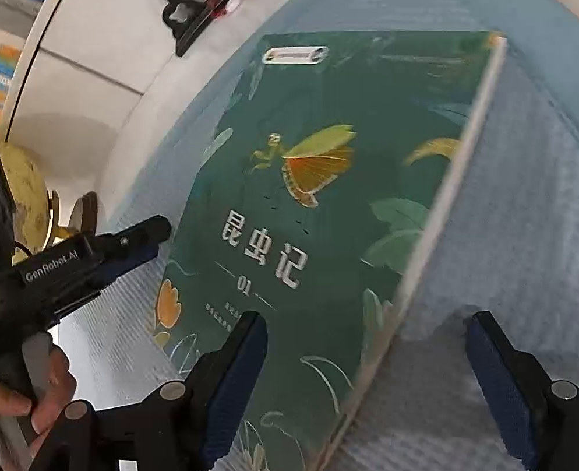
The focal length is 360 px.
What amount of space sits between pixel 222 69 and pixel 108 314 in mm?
259

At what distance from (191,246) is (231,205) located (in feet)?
0.15

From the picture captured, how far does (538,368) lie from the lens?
0.07 m

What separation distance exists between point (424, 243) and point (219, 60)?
0.26m

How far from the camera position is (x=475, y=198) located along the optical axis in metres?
0.11

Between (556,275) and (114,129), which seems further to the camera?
(114,129)

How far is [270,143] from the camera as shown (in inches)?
7.50

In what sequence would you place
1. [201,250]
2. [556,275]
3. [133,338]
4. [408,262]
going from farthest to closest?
[133,338] → [201,250] → [408,262] → [556,275]

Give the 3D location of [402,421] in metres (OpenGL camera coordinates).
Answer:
(0.039, -0.070, -0.117)

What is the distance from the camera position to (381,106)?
14.3cm

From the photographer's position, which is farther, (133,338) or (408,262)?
(133,338)

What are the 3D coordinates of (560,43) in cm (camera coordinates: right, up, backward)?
(10.5, 7.9, -9.9)

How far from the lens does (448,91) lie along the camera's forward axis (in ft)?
0.40

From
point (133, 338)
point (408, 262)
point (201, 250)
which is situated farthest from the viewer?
point (133, 338)

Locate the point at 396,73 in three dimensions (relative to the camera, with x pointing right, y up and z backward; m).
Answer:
(0.045, 0.072, -0.142)

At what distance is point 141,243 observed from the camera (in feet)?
0.80

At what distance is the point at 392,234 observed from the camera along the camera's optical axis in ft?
0.42

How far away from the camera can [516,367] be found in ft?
0.23

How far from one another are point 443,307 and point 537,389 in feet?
0.18

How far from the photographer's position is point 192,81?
32.2cm

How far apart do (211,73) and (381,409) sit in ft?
0.96

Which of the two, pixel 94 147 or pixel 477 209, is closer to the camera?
pixel 477 209

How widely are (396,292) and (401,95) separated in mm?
81
